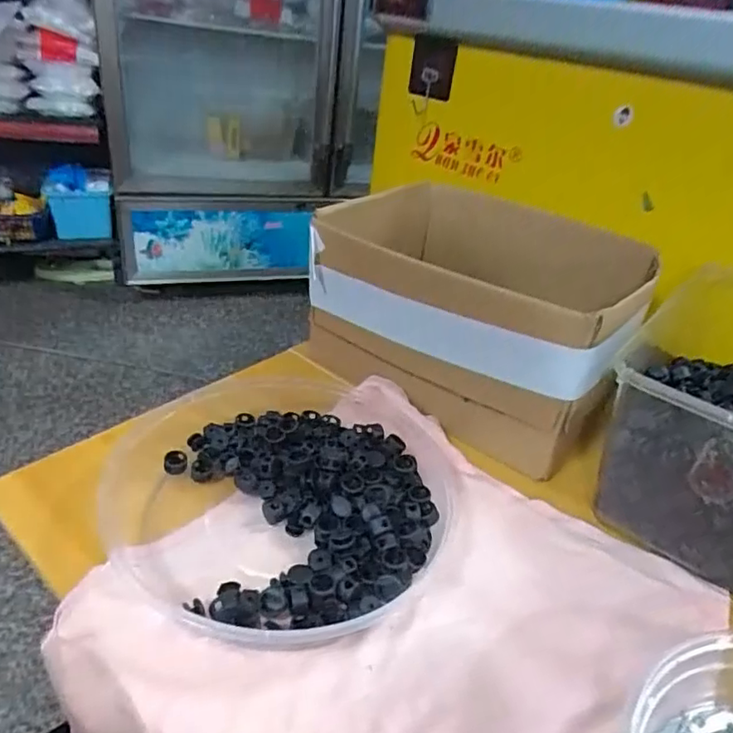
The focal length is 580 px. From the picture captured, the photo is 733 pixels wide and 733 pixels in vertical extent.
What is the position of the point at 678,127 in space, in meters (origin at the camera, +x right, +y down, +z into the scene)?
(0.305, -0.233, 0.566)

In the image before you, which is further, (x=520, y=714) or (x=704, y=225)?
(x=704, y=225)

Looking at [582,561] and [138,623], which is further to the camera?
[582,561]

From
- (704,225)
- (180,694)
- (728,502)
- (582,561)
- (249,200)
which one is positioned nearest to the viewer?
(180,694)

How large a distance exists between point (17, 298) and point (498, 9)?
1.45 m

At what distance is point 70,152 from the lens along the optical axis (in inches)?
61.34

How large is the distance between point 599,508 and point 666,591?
0.07 metres

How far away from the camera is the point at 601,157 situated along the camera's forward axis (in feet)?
2.07

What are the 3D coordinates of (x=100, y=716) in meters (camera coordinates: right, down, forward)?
(-0.143, 0.188, 0.312)

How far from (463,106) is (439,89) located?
54 millimetres

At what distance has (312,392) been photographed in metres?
0.52

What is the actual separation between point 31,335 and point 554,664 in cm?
160.4

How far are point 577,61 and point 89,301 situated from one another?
4.674ft

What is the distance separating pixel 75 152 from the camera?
60.77 inches

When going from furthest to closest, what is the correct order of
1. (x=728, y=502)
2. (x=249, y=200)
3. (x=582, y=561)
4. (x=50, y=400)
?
(x=249, y=200) → (x=50, y=400) → (x=582, y=561) → (x=728, y=502)

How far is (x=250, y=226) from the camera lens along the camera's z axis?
163.3 centimetres

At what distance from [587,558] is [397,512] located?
14.5cm

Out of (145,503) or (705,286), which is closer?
(145,503)

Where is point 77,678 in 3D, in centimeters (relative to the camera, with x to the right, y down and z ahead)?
(-16.0, 17.3, 32.1)

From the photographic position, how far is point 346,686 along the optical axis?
12.67 inches

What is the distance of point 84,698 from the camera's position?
1.039ft

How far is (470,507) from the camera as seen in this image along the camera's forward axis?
1.465 feet

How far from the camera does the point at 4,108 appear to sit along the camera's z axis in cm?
147.5
